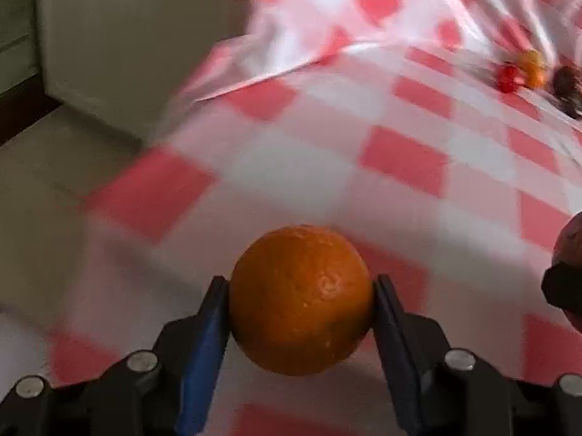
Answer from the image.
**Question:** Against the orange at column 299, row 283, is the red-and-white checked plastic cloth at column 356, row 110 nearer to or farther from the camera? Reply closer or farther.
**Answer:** farther

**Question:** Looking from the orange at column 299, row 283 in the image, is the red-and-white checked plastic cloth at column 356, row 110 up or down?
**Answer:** up

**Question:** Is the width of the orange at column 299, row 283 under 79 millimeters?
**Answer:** Yes

